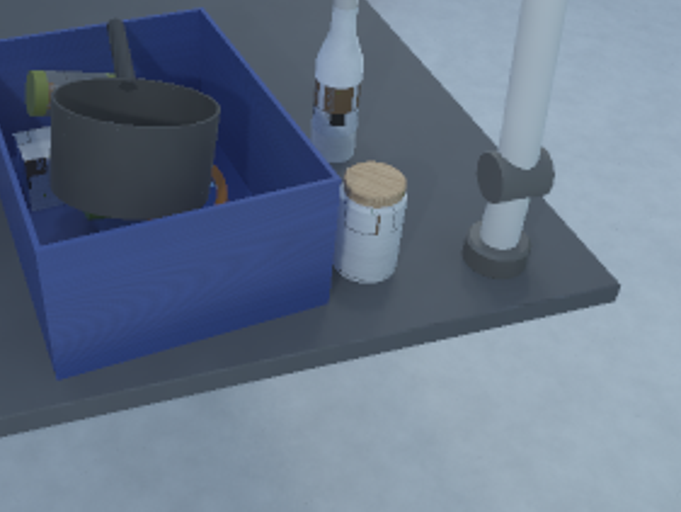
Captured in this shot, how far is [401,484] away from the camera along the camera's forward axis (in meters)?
1.742

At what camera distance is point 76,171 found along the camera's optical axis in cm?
84.0

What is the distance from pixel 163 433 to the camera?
5.815ft

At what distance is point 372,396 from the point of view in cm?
189.3

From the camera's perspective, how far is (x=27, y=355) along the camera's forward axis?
90.0cm

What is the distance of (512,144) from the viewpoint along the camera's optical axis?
3.122 ft

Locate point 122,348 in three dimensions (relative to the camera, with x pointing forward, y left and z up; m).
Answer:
(0.892, 0.219, -0.092)

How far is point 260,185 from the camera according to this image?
108.9 cm

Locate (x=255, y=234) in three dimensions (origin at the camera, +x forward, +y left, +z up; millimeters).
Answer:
(877, 84, 22)

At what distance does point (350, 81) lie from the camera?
111.7 cm

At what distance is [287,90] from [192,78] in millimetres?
176

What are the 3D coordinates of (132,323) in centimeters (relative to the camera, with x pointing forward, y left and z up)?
(87.7, 20.6, -6.6)

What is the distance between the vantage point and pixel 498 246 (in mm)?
1034
